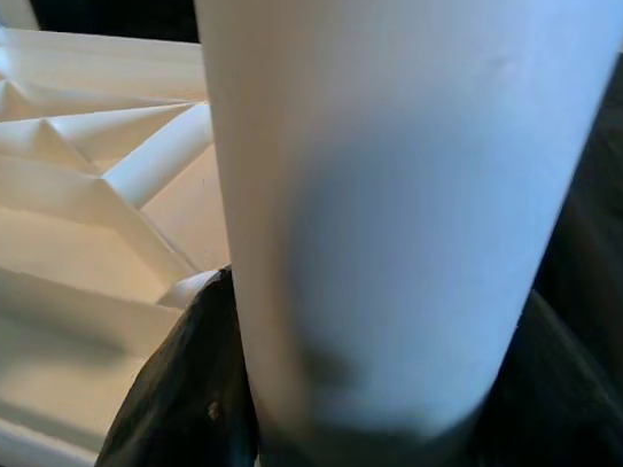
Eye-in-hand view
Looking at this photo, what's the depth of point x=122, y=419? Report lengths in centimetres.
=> 6.1cm
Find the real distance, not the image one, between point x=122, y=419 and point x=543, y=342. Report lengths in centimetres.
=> 5.6cm
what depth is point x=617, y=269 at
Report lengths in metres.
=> 0.178m
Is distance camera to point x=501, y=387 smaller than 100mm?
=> yes
